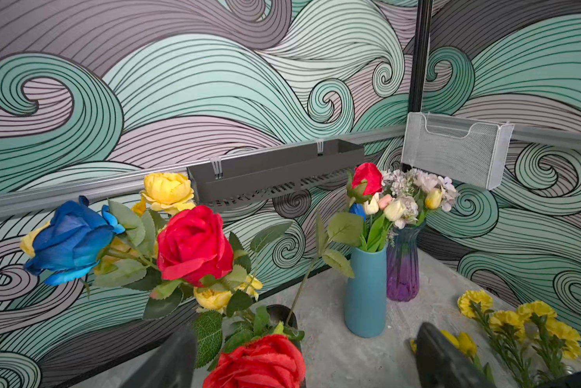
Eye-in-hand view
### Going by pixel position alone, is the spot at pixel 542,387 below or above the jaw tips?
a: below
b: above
a

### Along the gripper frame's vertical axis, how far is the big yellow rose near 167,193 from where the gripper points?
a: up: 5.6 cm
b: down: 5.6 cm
b

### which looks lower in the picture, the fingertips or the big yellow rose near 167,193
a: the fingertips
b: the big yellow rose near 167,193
a

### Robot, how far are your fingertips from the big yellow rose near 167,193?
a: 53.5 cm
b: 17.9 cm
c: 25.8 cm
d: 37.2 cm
c

